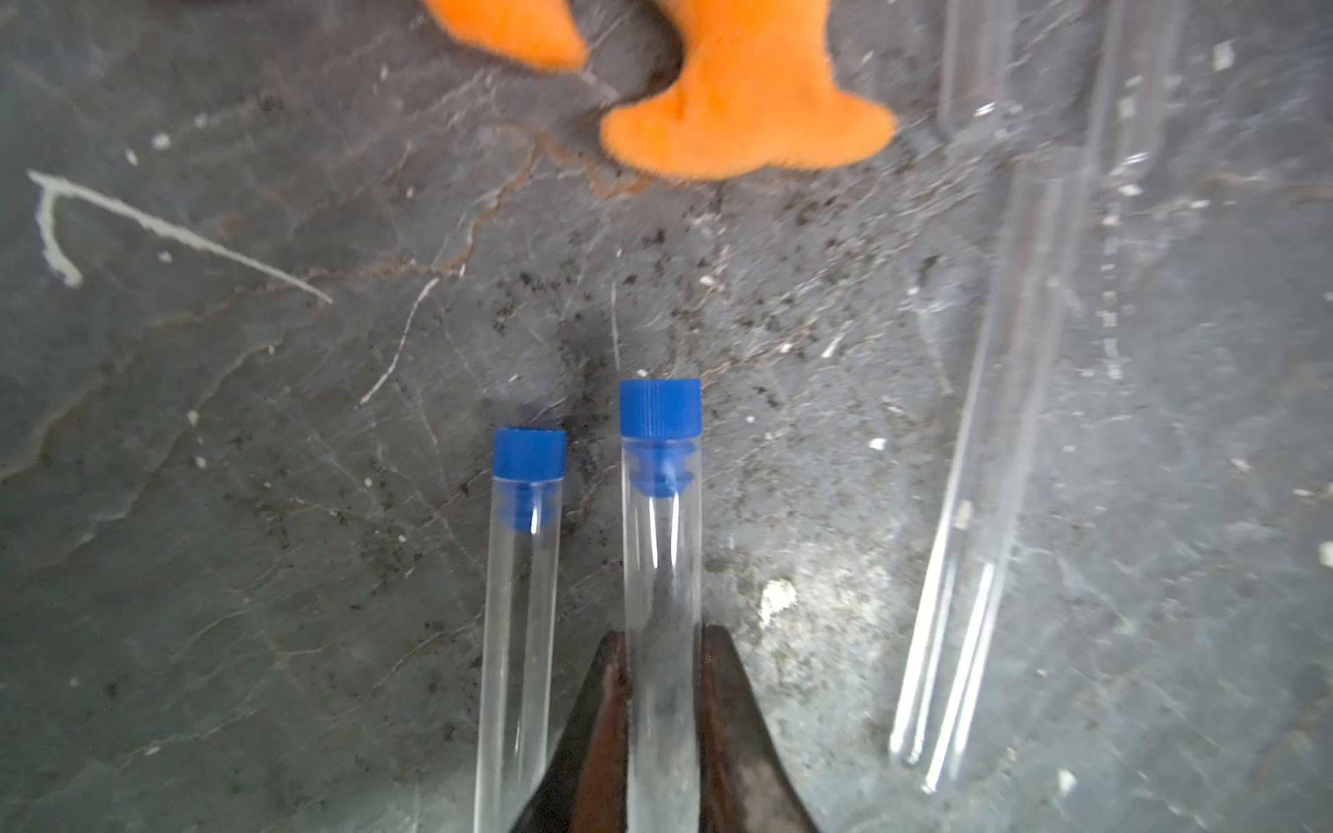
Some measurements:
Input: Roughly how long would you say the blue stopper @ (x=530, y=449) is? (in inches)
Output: 0.6 inches
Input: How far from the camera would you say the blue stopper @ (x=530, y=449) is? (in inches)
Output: 4.1 inches
